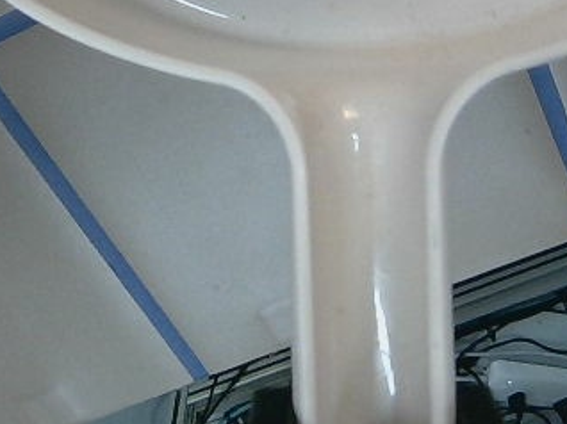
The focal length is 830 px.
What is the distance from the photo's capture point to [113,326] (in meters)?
0.505

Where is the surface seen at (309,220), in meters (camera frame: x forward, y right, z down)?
(0.160, 0.005, 0.001)

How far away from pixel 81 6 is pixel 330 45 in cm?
6.3

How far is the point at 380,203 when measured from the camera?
162 millimetres

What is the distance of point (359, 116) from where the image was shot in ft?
0.555

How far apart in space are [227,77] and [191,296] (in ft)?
1.111

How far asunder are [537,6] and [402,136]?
0.065 metres

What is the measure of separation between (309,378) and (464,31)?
103 millimetres

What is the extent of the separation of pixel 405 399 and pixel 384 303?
0.69 inches

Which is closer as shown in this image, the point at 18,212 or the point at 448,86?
the point at 448,86

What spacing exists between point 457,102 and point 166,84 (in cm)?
27.1

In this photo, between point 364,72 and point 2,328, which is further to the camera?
point 2,328

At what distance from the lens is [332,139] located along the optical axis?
0.166 meters

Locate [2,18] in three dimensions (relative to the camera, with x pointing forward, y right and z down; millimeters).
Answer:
(391, -133, -92)

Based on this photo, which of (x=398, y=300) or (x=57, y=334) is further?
(x=57, y=334)

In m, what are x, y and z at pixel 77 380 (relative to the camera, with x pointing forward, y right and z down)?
(0.532, -0.128, 0.104)

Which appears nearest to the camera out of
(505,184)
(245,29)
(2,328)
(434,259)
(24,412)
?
(434,259)

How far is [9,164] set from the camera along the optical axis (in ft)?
1.439

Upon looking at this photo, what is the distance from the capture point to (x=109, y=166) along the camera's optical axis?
439 mm

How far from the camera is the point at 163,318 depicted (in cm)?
50.0

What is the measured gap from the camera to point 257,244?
0.466 metres

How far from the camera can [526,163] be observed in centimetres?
43.6

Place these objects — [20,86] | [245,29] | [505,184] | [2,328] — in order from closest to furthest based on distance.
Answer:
[245,29] < [20,86] < [505,184] < [2,328]
